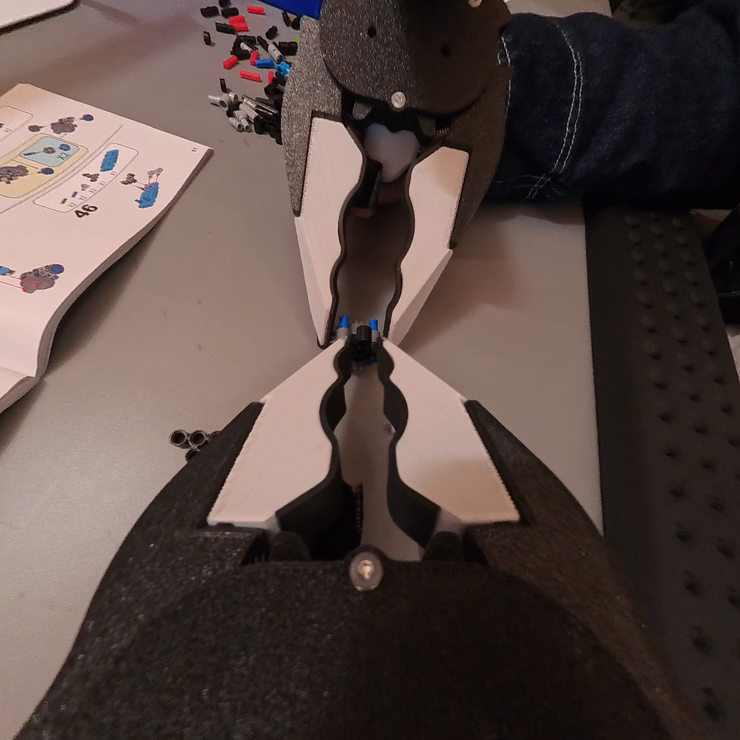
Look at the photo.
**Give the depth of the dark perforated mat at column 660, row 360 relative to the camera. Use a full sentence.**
The distance from the camera to the dark perforated mat at column 660, row 360 is 202 millimeters.

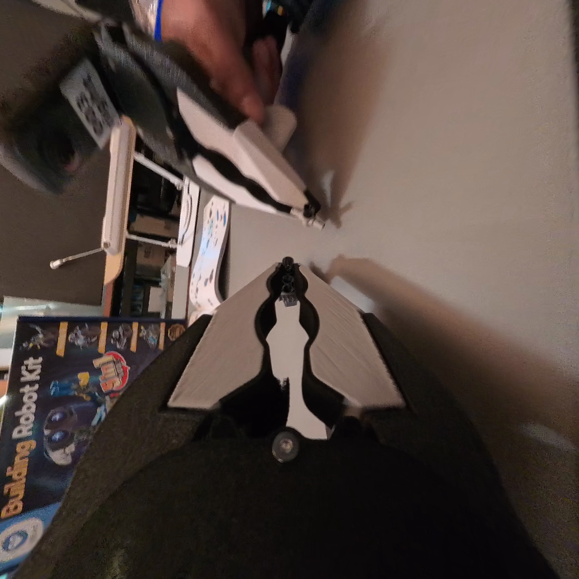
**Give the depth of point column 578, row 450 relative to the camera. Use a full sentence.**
The distance from the camera to point column 578, row 450 is 69 millimeters.

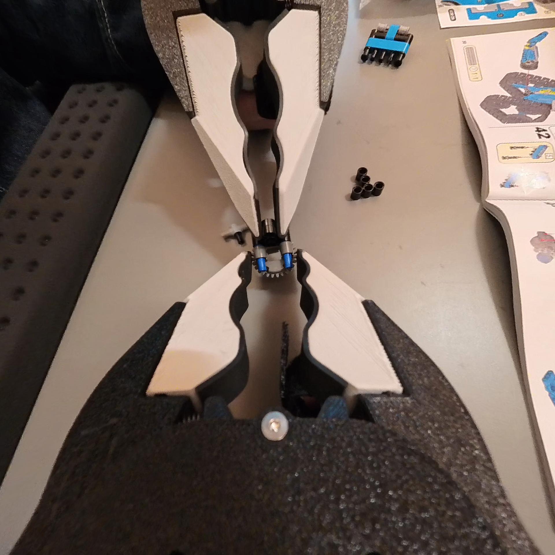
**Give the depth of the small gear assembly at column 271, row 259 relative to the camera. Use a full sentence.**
The distance from the camera to the small gear assembly at column 271, row 259 is 146 millimeters.

